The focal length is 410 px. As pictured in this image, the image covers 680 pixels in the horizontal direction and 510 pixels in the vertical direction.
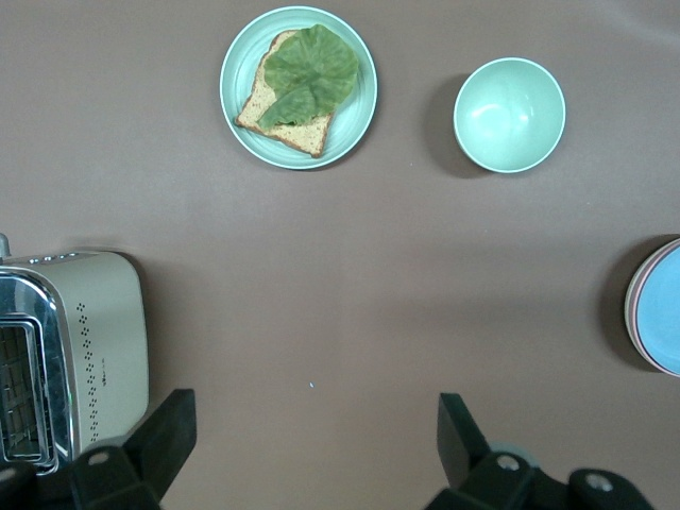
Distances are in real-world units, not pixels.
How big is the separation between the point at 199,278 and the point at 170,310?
62mm

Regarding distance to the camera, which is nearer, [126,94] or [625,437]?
[126,94]

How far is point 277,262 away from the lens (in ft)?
1.857

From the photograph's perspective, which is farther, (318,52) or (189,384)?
(189,384)

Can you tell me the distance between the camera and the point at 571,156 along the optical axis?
55.0 centimetres

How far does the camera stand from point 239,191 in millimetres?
555

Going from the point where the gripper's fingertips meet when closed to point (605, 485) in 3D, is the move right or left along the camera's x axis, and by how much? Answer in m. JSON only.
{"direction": "right", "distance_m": 0.071}

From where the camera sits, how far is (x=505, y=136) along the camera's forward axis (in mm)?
537

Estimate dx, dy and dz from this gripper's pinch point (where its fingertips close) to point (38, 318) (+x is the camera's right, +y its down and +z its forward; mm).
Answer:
(-284, -6, 230)

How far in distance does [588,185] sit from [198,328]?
0.572 m

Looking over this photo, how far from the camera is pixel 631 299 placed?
1.797 feet

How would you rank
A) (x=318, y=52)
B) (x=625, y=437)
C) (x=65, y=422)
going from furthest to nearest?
(x=625, y=437) → (x=318, y=52) → (x=65, y=422)

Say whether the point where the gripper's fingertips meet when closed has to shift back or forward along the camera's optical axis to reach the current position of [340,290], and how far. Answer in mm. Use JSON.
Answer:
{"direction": "forward", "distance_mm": 406}

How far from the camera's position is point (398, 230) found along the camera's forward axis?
561 mm

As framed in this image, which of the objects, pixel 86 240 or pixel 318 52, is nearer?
pixel 318 52

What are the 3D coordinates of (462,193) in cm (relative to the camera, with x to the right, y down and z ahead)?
(16.1, -8.9, 55.6)

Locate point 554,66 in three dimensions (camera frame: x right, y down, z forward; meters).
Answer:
(0.277, -0.254, 0.537)

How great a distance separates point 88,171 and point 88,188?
23 mm

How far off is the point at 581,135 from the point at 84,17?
0.670 m

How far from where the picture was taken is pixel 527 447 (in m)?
0.599

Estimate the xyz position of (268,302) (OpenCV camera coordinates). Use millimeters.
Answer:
(-104, 59, 572)

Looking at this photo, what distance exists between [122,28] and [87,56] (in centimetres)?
6.0

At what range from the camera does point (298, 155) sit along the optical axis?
541 millimetres

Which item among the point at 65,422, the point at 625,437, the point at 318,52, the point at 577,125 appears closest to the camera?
the point at 65,422

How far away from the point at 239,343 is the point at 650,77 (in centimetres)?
65.8

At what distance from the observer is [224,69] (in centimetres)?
51.8

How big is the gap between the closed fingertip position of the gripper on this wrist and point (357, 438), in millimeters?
475
